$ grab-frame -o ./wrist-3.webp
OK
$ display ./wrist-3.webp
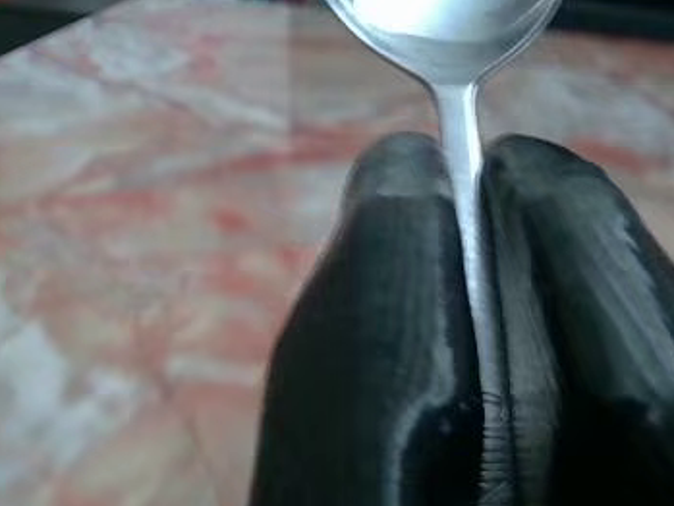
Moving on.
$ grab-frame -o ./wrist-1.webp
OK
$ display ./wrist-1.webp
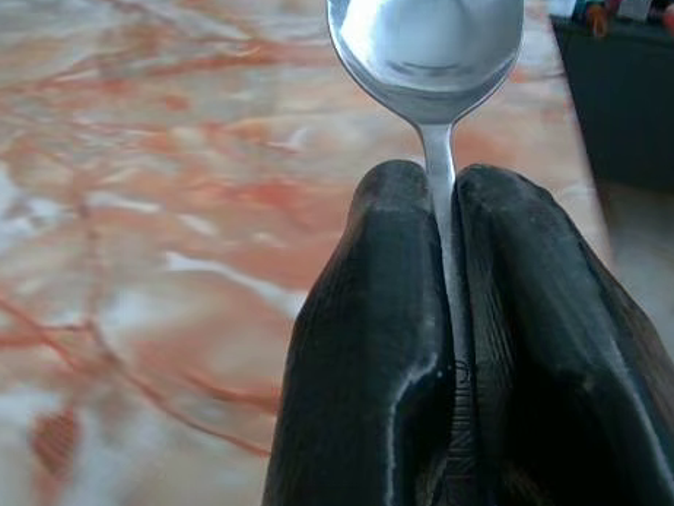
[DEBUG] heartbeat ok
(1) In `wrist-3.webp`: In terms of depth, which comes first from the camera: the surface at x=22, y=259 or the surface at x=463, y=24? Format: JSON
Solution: {"answer": "surface at x=463, y=24"}
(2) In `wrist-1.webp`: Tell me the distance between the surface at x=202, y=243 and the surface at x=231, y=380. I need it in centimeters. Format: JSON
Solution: {"answer_cm": 7.4}
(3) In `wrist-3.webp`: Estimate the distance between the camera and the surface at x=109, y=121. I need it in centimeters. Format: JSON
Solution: {"answer_cm": 46.6}
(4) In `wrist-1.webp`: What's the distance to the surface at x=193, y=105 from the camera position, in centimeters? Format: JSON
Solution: {"answer_cm": 35.3}
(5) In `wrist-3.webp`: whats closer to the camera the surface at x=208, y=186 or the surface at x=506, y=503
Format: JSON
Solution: {"answer": "surface at x=506, y=503"}
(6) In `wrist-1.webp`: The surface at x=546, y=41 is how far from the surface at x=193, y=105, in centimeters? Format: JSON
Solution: {"answer_cm": 32.9}
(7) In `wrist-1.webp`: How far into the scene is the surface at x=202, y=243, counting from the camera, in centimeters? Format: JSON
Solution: {"answer_cm": 24.4}
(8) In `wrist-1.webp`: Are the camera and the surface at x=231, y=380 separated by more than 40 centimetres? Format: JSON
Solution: {"answer": false}
